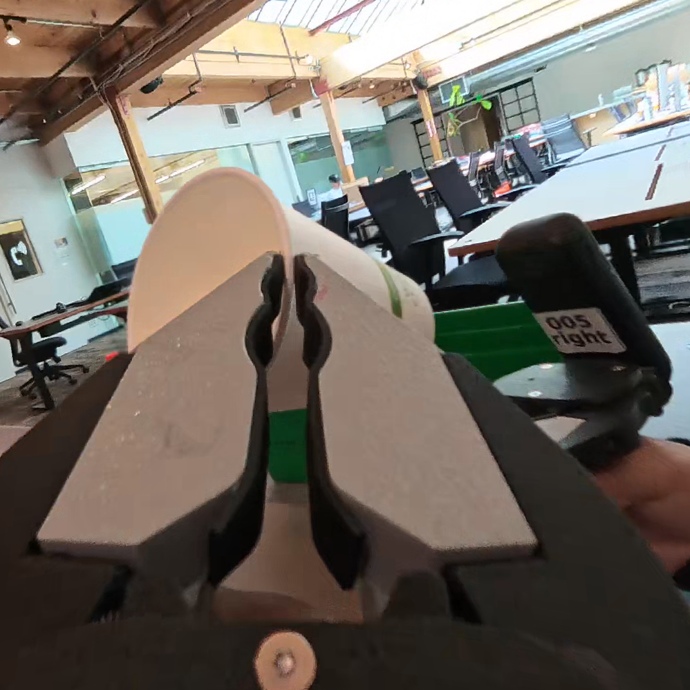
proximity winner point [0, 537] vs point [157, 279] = point [0, 537]
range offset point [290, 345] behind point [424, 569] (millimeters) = 74
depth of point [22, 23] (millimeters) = 4392
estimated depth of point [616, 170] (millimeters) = 2515
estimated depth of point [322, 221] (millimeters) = 4080
